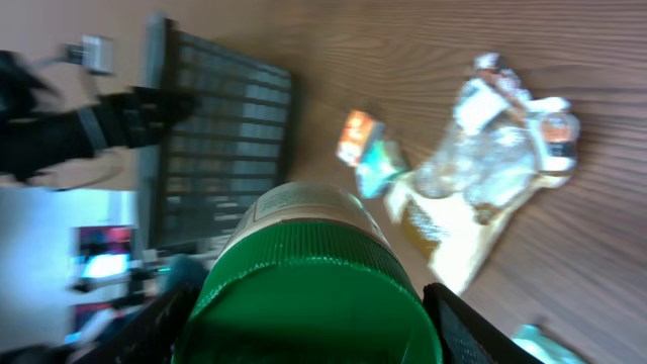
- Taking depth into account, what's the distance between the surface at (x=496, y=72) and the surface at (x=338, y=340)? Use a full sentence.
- From the surface at (x=496, y=72) to the surface at (x=338, y=340) it is 31.6 centimetres.
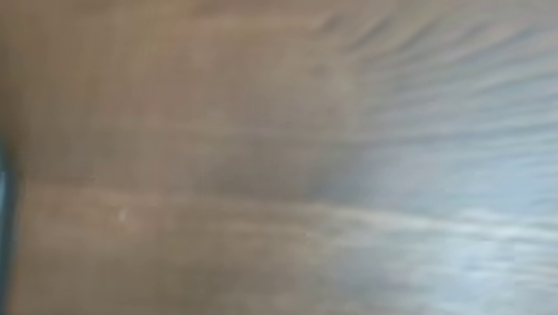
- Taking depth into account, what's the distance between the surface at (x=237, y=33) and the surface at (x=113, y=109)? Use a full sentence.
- From the surface at (x=237, y=33) to the surface at (x=113, y=109) it is 9.1 centimetres.
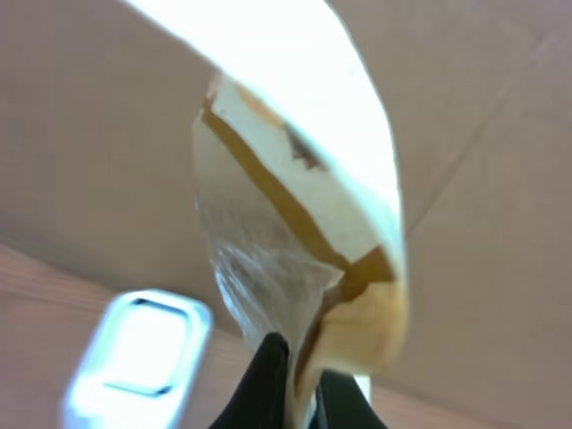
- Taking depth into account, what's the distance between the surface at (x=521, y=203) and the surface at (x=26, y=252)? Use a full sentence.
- From the surface at (x=521, y=203) to the surface at (x=26, y=252) it is 58.2 centimetres.
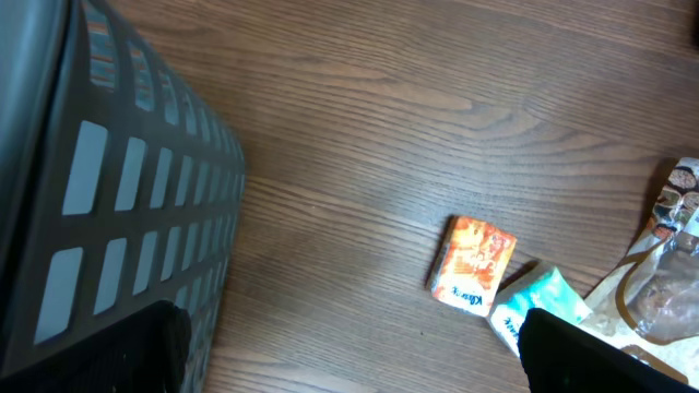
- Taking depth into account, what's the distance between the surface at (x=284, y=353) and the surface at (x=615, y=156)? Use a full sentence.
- From the surface at (x=284, y=353) to the surface at (x=615, y=156) it is 36.3 centimetres.
